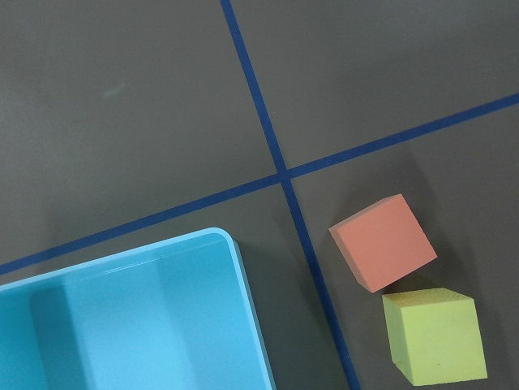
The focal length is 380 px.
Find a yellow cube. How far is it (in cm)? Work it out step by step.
Position in the image: (433, 327)
Opposite edges: (389, 342), (478, 330)
Size in the image = sqrt((478 - 389)^2 + (342 - 330)^2) = 90 px
True size: about 8.0 cm
Depth = focal length * true size / size in the image = 380 * 8.0 / 90 = 33.8 cm
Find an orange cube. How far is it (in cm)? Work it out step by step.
Position in the image: (383, 243)
Opposite edges: (364, 208), (401, 276)
Size in the image = sqrt((401 - 364)^2 + (276 - 208)^2) = 77 px
True size: about 6.4 cm
Depth = focal length * true size / size in the image = 380 * 6.4 / 77 = 31.6 cm
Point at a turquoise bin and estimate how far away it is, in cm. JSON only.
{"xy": [157, 316], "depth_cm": 37.9}
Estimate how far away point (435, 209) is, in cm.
37.6
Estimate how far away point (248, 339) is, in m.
0.373
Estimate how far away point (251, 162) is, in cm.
38.8
